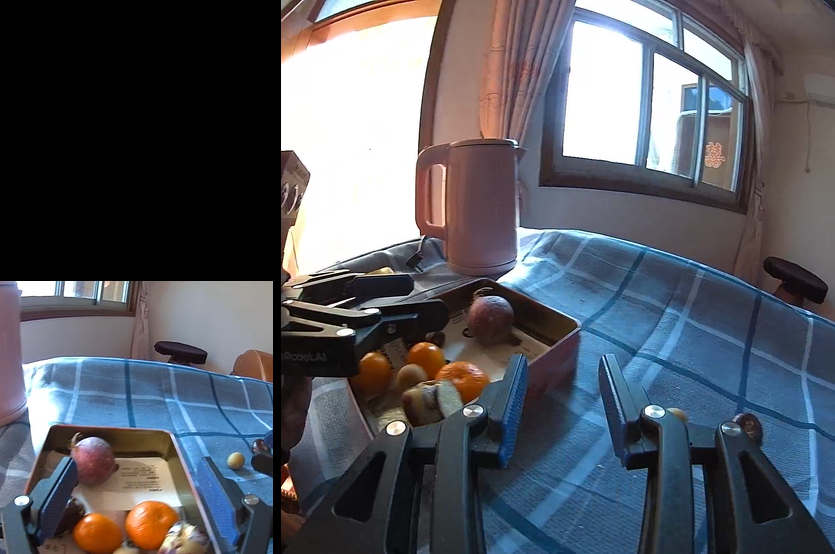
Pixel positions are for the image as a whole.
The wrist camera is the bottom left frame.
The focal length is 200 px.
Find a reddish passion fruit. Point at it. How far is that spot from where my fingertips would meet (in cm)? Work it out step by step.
Where the fingertips would meet: pixel (135, 459), depth: about 13.1 cm
Reddish passion fruit: pixel (94, 460), depth: about 18.9 cm
Ahead = object depth - fingertip depth = 18.9 - 13.1 = 5.8 cm
Right of the fingertips: about -4.0 cm
Down from the fingertips: about 1.7 cm
Straight-line distance = sqrt(ahead^2 + right^2 + down^2) = sqrt(5.8^2 + (-4.0)^2 + 1.7^2) = 7.2 cm
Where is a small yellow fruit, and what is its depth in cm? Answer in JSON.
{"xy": [235, 460], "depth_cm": 25.4}
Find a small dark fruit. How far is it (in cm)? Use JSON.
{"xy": [259, 445], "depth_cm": 28.3}
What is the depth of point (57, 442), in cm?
22.7
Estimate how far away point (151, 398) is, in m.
0.399
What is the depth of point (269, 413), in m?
0.456
